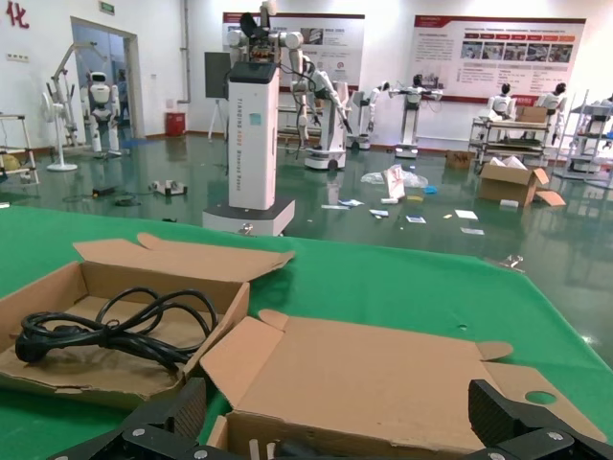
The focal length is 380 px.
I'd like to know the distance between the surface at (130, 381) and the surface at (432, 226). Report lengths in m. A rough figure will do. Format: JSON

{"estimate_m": 3.4}

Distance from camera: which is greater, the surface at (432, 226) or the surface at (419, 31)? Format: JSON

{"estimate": "surface at (419, 31)"}

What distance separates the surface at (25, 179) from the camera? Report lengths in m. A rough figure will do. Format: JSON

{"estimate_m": 4.3}

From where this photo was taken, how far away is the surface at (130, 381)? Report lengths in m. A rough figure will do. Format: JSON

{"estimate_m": 0.4}

